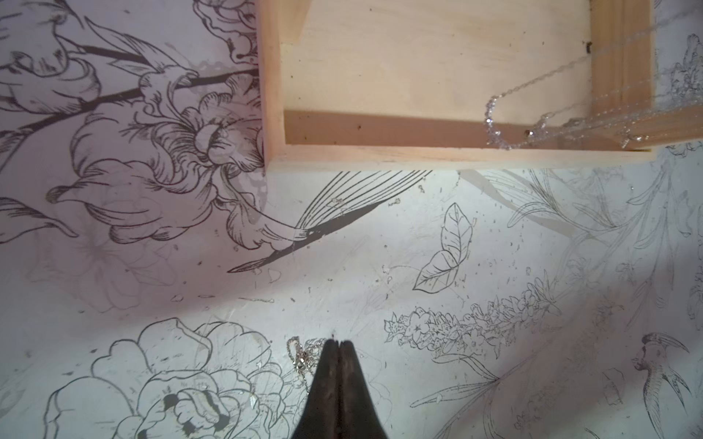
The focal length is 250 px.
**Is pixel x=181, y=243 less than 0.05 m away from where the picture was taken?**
Nope

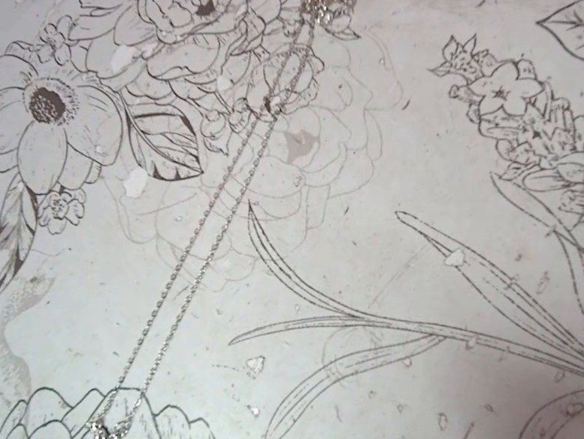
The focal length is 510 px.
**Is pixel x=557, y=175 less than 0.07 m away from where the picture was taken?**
Nope

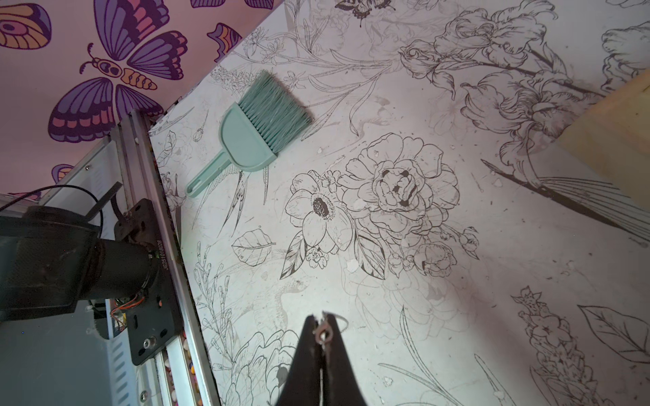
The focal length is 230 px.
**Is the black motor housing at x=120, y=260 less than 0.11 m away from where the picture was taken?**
Nope

